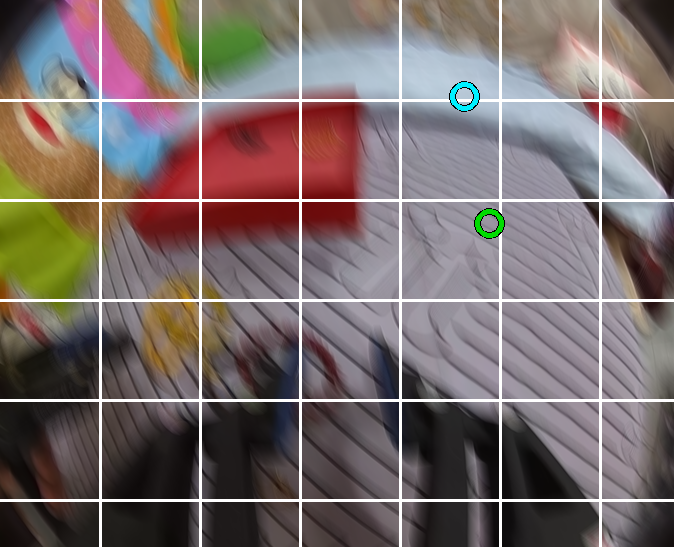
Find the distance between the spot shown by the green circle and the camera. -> Depth: 8.2 inches.
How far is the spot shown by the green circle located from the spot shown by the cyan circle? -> Around 12.0 inches, point to point.
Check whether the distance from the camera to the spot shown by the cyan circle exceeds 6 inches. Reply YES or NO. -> YES
